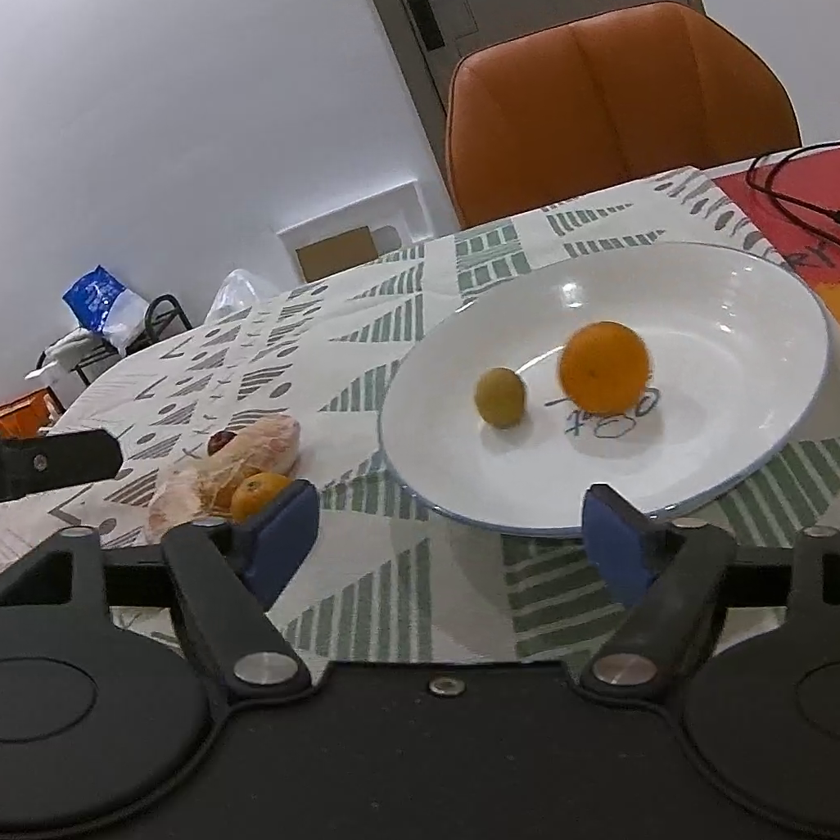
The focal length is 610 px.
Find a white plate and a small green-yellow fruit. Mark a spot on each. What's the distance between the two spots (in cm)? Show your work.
White plate: pixel (749, 314), depth ≈ 26.9 cm
Small green-yellow fruit: pixel (499, 396), depth ≈ 28.7 cm
Gap across the image ≈ 12.7 cm
Depth gap = 28.7 - 26.9 = 1.8 cm
Distance = √(gap across the image² + depth gap²) = √(12.7² + 1.8²) = 12.8 cm
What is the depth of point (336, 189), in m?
1.788
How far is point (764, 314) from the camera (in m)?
0.260
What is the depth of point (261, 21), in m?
1.537
